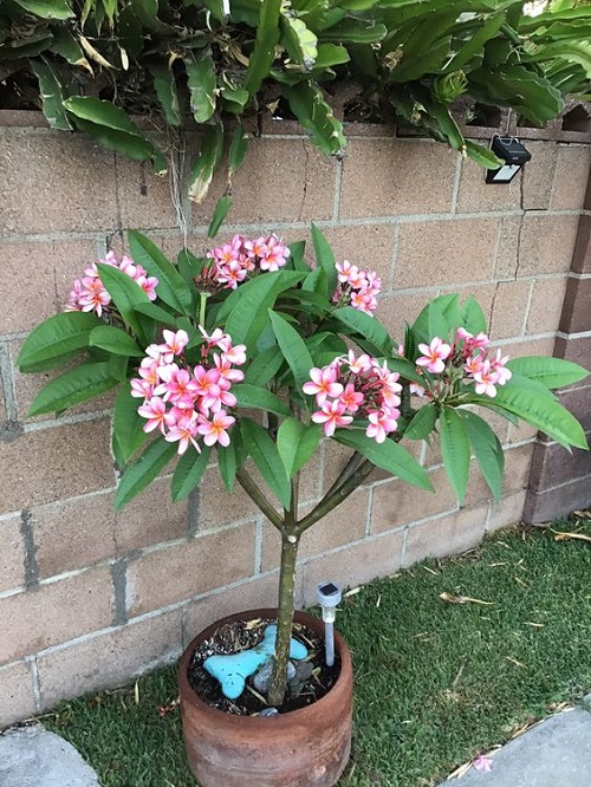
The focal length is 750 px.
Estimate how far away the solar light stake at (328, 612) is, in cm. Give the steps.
Edge pixels: (328, 582), (328, 667)
Actual size ≈ 18.2 cm
Size in pixels = 667 − 582 = 85 px
Depth = focal length × actual size ÷ size in pixels = 750 × 18.2 ÷ 85 = 160.6 cm
